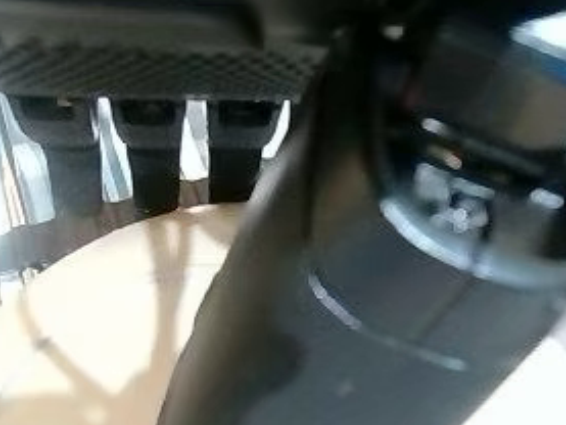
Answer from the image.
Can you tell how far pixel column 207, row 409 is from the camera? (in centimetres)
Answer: 7.0 centimetres
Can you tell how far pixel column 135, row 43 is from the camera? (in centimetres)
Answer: 6.2 centimetres
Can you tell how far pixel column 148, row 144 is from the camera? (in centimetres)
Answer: 13.5 centimetres
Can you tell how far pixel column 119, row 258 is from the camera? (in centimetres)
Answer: 14.5 centimetres
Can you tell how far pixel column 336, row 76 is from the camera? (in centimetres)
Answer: 5.8 centimetres
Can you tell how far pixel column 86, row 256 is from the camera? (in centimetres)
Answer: 14.4 centimetres
